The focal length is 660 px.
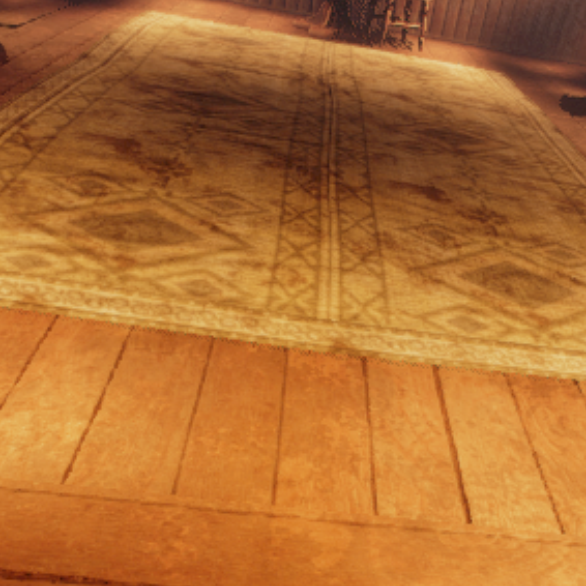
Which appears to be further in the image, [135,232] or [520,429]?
[135,232]

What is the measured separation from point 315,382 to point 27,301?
93cm

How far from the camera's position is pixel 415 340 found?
2226 mm

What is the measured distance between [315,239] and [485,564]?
1.67m

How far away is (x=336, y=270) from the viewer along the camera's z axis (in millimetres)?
2607

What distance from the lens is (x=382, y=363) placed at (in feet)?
7.01

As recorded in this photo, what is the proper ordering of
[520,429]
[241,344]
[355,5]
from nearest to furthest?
[520,429]
[241,344]
[355,5]

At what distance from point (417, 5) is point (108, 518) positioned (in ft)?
26.6

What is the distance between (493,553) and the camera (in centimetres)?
146

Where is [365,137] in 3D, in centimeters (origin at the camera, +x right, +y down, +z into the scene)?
(45, -89, 422)

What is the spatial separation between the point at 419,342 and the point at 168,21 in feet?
17.3

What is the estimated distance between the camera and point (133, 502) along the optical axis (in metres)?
1.50

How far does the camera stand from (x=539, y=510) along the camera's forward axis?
1.60m

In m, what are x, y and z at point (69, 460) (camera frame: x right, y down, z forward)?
(-0.54, 0.42, 1.60)

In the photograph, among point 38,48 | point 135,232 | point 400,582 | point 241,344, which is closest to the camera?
point 400,582

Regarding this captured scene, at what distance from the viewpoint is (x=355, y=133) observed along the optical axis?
4260mm

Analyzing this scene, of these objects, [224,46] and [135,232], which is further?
[224,46]

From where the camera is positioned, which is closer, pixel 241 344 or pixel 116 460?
pixel 116 460

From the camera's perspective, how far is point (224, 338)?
2.16m

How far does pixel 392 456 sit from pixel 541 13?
7994 mm

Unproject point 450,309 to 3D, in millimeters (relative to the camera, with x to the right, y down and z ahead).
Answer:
(587, 76, 2446)

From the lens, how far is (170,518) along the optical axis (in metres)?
1.46

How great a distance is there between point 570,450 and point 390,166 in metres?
2.27
